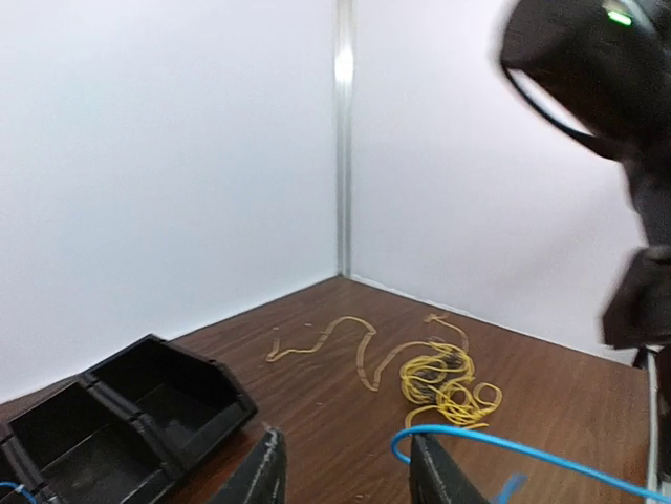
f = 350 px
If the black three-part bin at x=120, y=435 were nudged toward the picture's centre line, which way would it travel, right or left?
Right
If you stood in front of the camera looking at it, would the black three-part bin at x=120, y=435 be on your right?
Yes
